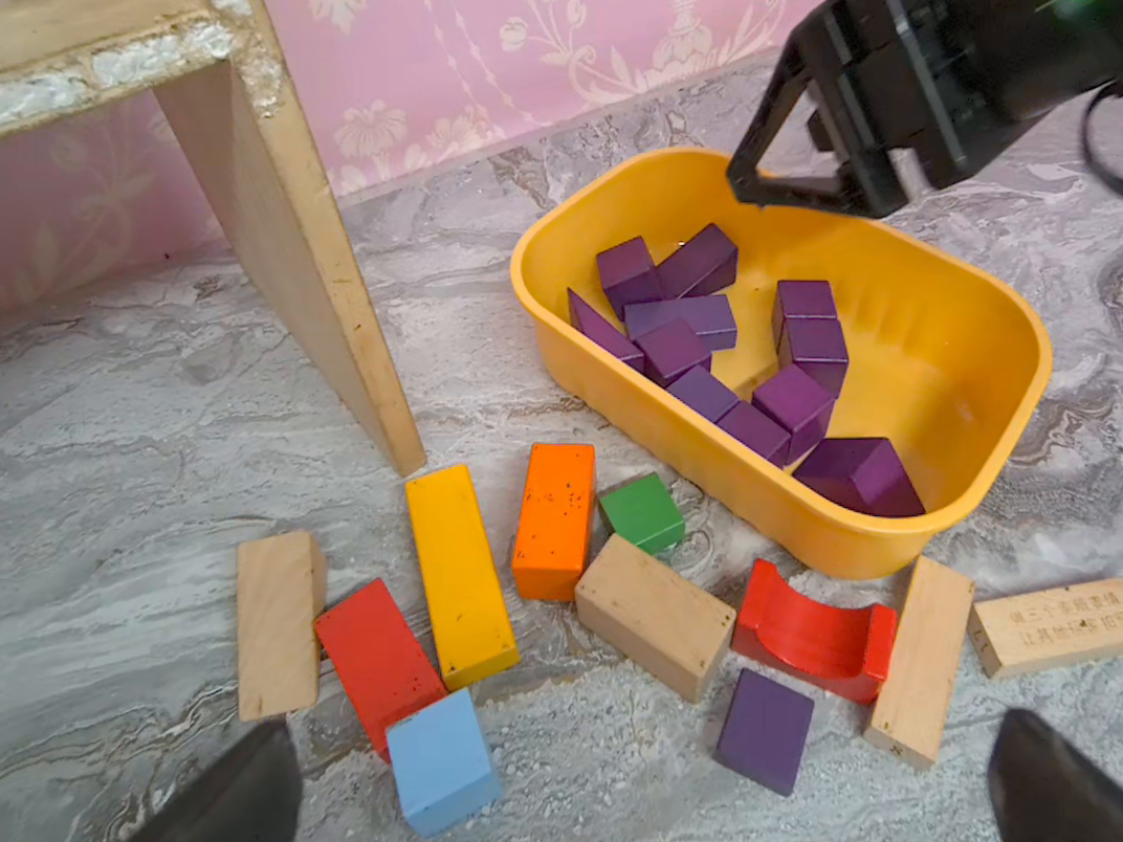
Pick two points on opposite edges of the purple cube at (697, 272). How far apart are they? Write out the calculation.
Real span ≈ 4.9 cm
Edge pixels: (667, 297), (733, 243)
Span in pixels = √((733 − 667)² + (297 − 243)²) = 85 px
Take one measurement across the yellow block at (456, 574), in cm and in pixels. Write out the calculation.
Real span ≈ 9.1 cm
Edge pixels: (430, 474), (484, 678)
Span in pixels = √((484 − 430)² + (678 − 474)²) = 211 px
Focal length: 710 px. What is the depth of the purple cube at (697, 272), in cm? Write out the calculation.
Depth = focal length × real span / span in pixels = 710 × 4.9 / 85 = 40.9 cm
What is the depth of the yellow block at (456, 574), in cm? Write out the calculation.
Depth = focal length × real span / span in pixels = 710 × 9.1 / 211 = 30.6 cm
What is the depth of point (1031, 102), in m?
0.217
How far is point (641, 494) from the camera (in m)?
0.325
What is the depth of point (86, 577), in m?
0.314
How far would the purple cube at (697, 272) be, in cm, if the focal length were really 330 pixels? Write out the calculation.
Depth = focal length × real span / span in pixels = 330 × 4.9 / 85 = 19.0 cm
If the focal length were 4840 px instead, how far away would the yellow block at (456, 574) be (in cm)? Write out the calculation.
Depth = focal length × real span / span in pixels = 4840 × 9.1 / 211 = 208.7 cm
